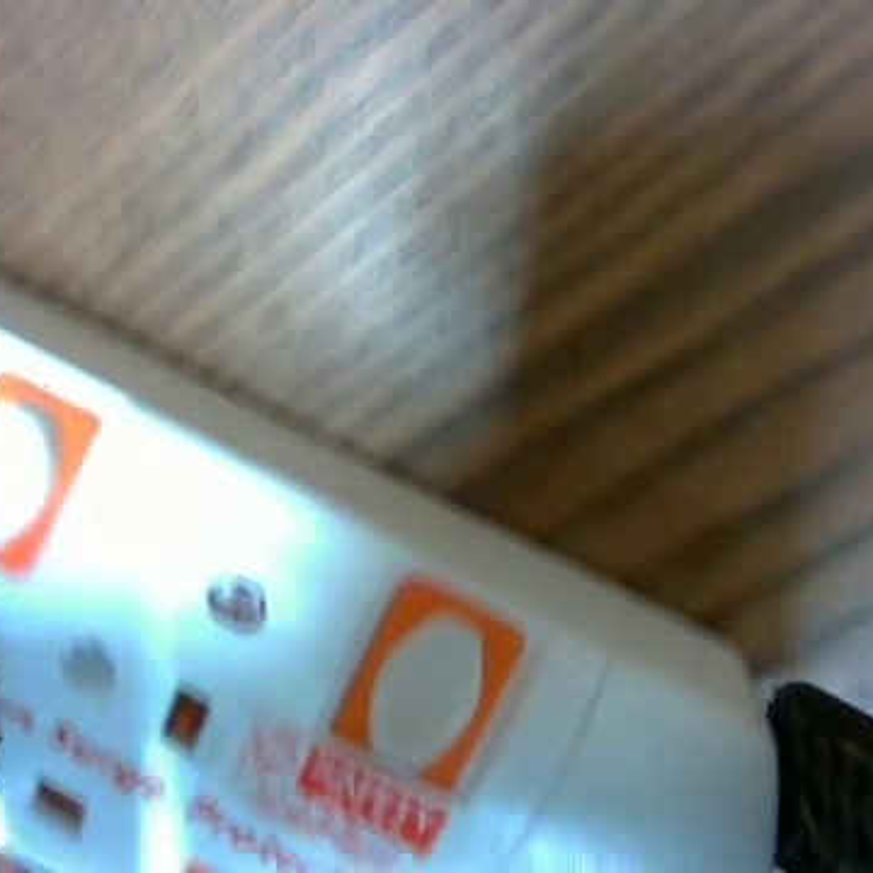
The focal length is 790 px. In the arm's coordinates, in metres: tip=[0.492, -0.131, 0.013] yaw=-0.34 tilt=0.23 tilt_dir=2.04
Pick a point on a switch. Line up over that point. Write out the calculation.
Switch: at (430, 685)
Where the gripper would land: (383, 722)
Error right in the image: about 0.006 m
Error up in the image: about 0.010 m
Image right, in the arm's axes = (cos(yaw), sin(yaw)) = (cos(-0.34), sin(-0.34)) = (0.943, -0.333)
Image up, in the arm's axes = (-sin(yaw), cos(yaw)) = (0.333, 0.943)
Move = error right * image right + error up * image up = 0.006 * (0.943, -0.333) + 0.010 * (0.333, 0.943) = (0.009, 0.007) m
Goal = tip + move = (0.492, -0.131) + (0.009, 0.007) = (0.501, -0.124) m
Length of the move = sqrt(0.009^2 + 0.007^2) = 0.011 m
Lined up to begin with (within 0.02 m)? 0.011 < 0.02, so yes
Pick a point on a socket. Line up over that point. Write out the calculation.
Socket: at (175, 546)
Where the gripper would land: (383, 722)
Error right in the image: about -0.022 m
Error up in the image: about 0.024 m
Image right, in the arm's axes = (cos(yaw), sin(yaw)) = (cos(-0.34), sin(-0.34)) = (0.943, -0.333)
Image up, in the arm's axes = (-sin(yaw), cos(yaw)) = (0.333, 0.943)
Move = error right * image right + error up * image up = -0.022 * (0.943, -0.333) + 0.024 * (0.333, 0.943) = (-0.013, 0.030) m
Goal = tip + move = (0.492, -0.131) + (-0.013, 0.030) = (0.479, -0.101) m
Length of the move = sqrt((-0.013)^2 + 0.030^2) = 0.033 m
Lined up to begin with (within 0.02 m)? 0.033 >= 0.02, so no
